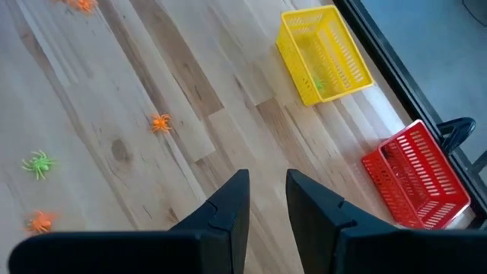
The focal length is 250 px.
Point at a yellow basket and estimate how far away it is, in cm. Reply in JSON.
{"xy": [330, 73], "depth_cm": 44.3}
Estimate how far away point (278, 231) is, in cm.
34.5
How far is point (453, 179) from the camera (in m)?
0.39
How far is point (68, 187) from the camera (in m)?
0.29
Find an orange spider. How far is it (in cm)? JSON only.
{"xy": [41, 223], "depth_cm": 27.0}
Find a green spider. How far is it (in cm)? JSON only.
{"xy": [39, 164], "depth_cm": 28.4}
